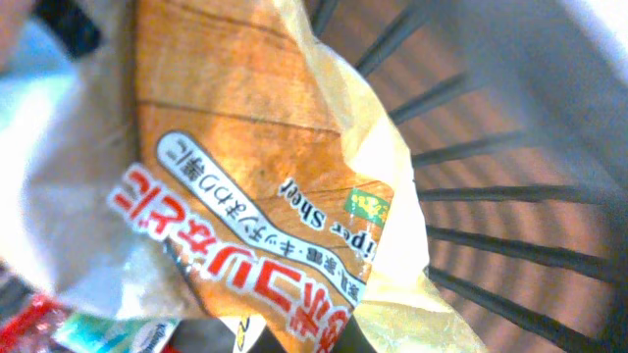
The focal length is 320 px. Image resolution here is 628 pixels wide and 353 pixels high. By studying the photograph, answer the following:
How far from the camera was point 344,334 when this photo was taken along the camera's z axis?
0.06m

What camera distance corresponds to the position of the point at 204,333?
1.022ft

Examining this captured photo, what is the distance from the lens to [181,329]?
307 millimetres

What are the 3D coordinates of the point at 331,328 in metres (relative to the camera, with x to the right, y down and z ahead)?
(0.003, 0.030, 0.062)

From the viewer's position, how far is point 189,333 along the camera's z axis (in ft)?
1.01

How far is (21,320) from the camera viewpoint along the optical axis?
26.0cm

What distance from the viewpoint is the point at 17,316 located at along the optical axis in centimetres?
26.2

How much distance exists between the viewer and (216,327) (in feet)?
1.03

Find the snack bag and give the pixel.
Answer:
(245, 196)

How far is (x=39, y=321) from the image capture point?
10.21 inches
